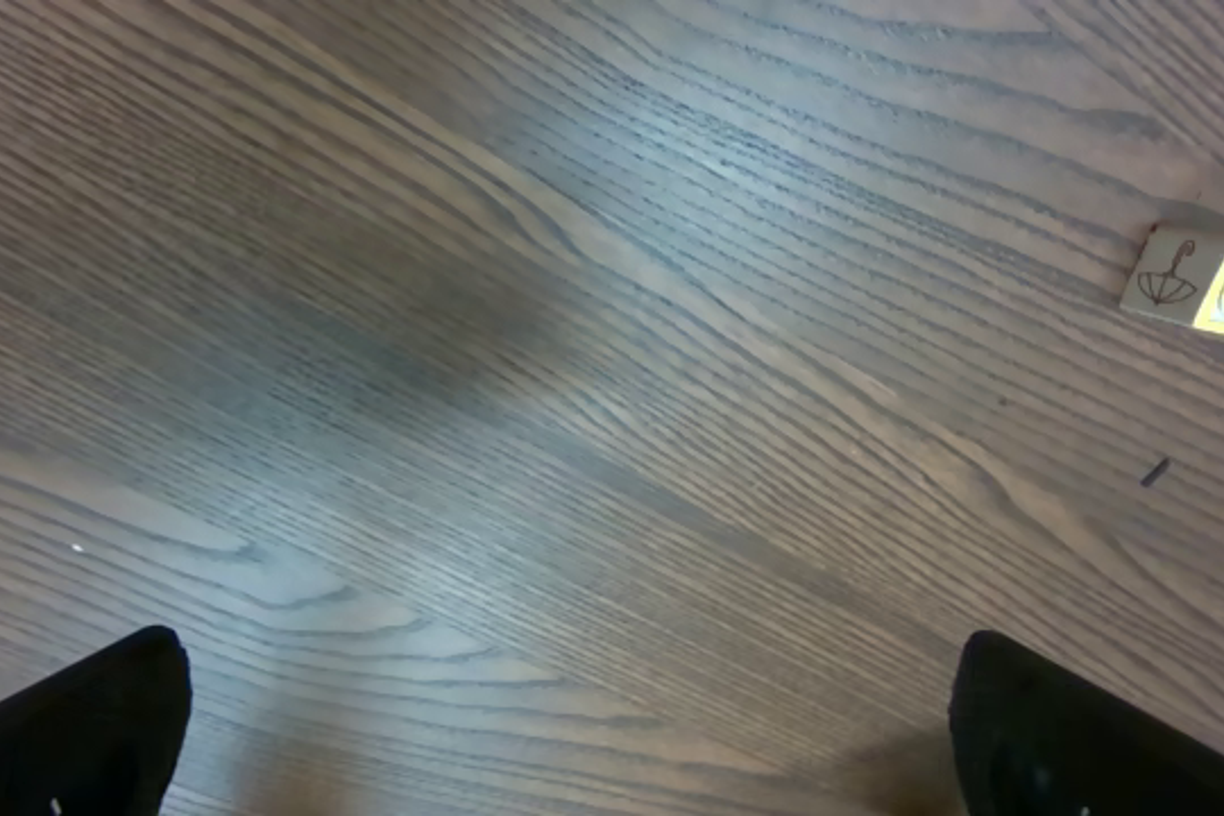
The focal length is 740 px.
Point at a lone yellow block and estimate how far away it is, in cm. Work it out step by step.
Pixel: (1216, 282)
Opposite edges: (1198, 329), (1216, 233)
Span in pixels = √((1216 - 1198)² + (329 - 233)²) = 98 px
Actual span ≈ 3.0 cm
Depth = focal length · actual span / span in pixels = 740 · 3.0 / 98 = 22.7 cm
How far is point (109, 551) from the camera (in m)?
0.265
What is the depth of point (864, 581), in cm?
29.6
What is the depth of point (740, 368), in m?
0.259
